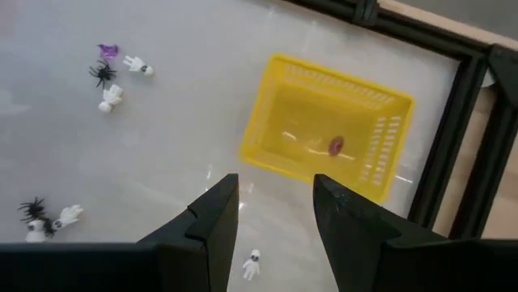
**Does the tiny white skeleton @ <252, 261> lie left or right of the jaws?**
Left.

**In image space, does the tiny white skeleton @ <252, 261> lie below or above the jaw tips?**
Below.

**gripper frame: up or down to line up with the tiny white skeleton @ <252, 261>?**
Down.

